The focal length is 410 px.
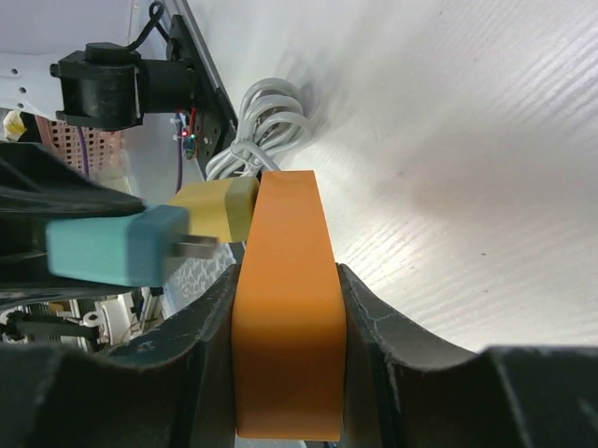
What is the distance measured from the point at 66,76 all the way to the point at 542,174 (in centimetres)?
42.5

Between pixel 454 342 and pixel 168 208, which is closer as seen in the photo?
pixel 168 208

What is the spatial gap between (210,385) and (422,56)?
0.699 feet

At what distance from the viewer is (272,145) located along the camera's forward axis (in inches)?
13.09

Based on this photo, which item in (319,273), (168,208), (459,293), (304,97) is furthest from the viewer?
(304,97)

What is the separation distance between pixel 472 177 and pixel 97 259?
0.184m

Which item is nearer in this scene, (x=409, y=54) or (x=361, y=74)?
(x=409, y=54)

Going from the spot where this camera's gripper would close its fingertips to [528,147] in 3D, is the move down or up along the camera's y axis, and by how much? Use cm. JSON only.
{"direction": "up", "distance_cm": 5.3}

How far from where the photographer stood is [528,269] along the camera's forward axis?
0.198m

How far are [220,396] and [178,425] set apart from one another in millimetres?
32

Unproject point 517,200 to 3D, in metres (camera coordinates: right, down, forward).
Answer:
(0.106, -0.012, 0.197)

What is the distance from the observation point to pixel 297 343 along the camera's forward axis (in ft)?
0.337

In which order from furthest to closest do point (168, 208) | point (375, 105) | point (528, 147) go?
point (375, 105) → point (528, 147) → point (168, 208)

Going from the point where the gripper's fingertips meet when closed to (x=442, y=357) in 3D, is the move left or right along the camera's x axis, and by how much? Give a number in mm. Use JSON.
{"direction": "right", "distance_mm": 28}

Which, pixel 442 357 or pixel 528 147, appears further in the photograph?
pixel 528 147

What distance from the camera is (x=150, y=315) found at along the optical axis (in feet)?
2.926

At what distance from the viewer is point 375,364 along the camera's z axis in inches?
2.84

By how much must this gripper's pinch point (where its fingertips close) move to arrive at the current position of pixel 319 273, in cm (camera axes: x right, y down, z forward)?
(1.0, -0.2, -2.5)

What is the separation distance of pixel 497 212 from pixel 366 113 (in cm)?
11.0

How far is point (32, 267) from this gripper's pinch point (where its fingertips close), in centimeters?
11.0

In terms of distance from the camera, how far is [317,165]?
329mm

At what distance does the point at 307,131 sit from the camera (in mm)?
321

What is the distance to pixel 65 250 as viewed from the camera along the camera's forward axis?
15.0 centimetres

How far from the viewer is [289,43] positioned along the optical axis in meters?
0.333

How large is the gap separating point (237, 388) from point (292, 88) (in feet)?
0.892

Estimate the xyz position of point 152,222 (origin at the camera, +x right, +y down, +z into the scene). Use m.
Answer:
(-0.056, -0.001, 0.153)

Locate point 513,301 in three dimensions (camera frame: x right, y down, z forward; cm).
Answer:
(11.0, 3.9, 20.7)
